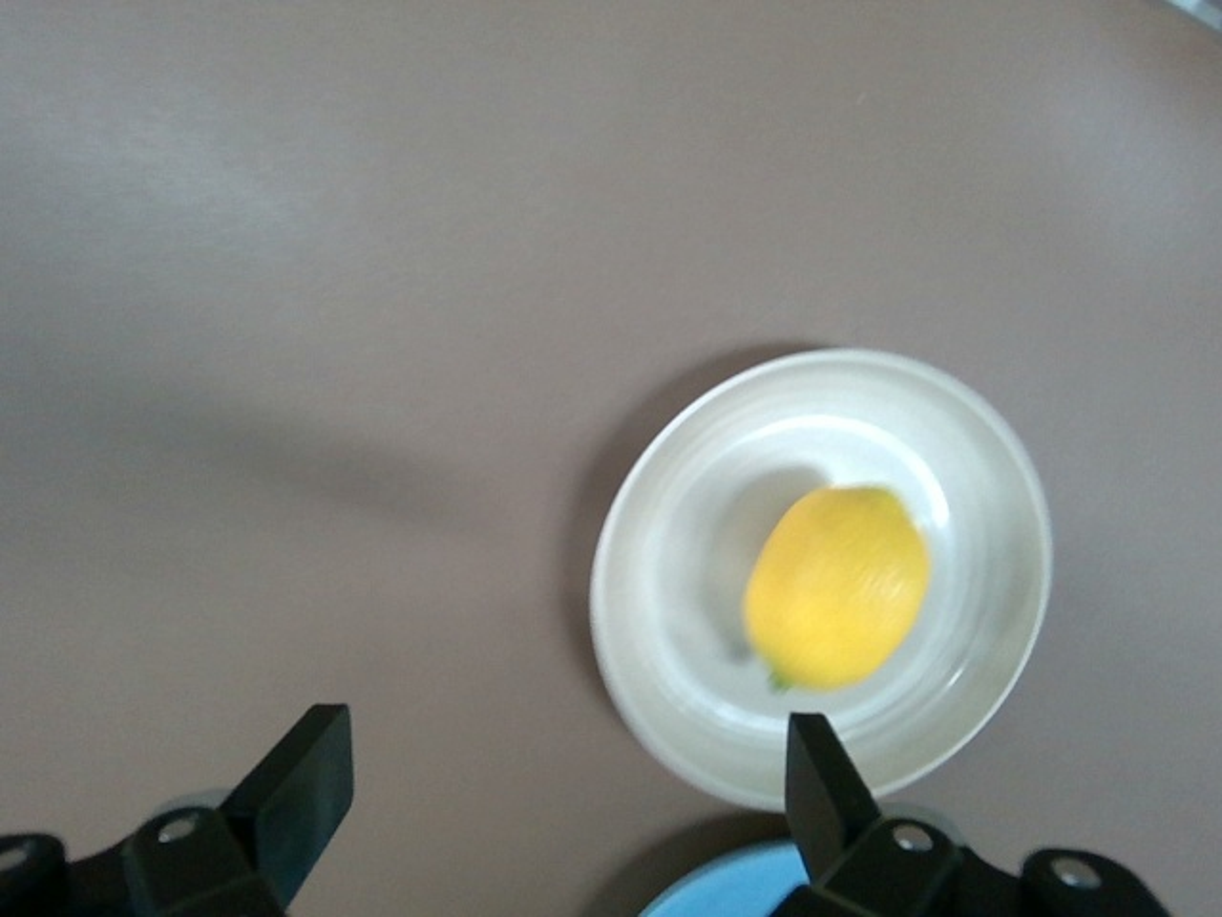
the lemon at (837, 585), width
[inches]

2.4 in.

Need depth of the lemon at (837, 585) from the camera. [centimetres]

26.7 cm.

